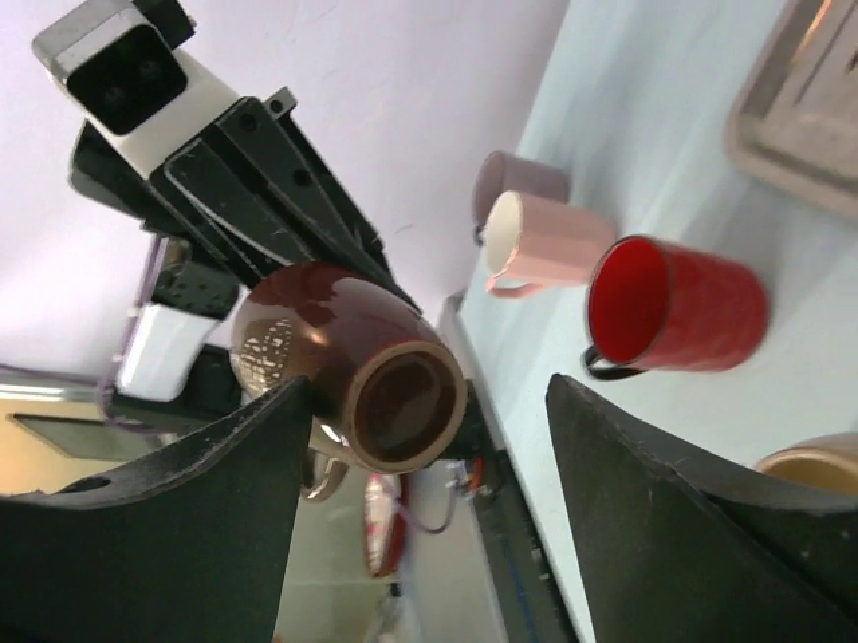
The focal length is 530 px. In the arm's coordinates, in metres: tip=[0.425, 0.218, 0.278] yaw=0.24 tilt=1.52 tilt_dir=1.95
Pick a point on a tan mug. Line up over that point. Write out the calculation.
Tan mug: at (823, 462)
Going straight down, the gripper lands at: (430, 384)
Error right in the image ≈ -0.013 m, ignoring height (the point only appears right of the landing spot because of the viewpoint)
Error up in the image ≈ -0.003 m
Image right, in the arm's axes = (cos(yaw), sin(yaw)) = (cos(0.24), sin(0.24)) = (0.971, 0.238)
Image up, in the arm's axes = (-sin(yaw), cos(yaw)) = (-0.238, 0.971)
Move = error right * image right + error up * image up = -0.013 * (0.971, 0.238) + (-0.003) * (-0.238, 0.971) = (-0.012, -0.006) m
Goal = tip + move = (0.425, 0.218) + (-0.012, -0.006) = (0.413, 0.212) m
Distance to move = sqrt((-0.012)^2 + (-0.006)^2) = 0.013 m
Lined up before moving (within 0.02 m)? 0.013 < 0.02, so yes
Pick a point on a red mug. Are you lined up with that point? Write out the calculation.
Red mug: at (672, 307)
Going straight down, the gripper lands at: (430, 384)
Error right in the image ≈ -0.069 m, ignoring height (the point only appears right of the landing spot because of the viewpoint)
Error up in the image ≈ 0.105 m
Image right, in the arm's axes = (cos(yaw), sin(yaw)) = (cos(0.24), sin(0.24)) = (0.971, 0.238)
Image up, in the arm's axes = (-sin(yaw), cos(yaw)) = (-0.238, 0.971)
Move = error right * image right + error up * image up = -0.069 * (0.971, 0.238) + 0.105 * (-0.238, 0.971) = (-0.092, 0.086) m
Goal = tip + move = (0.425, 0.218) + (-0.092, 0.086) = (0.333, 0.304) m
Distance to move = sqrt((-0.092)^2 + 0.086^2) = 0.126 m
Lined up (within 0.02 m)? 0.126 >= 0.02, so no
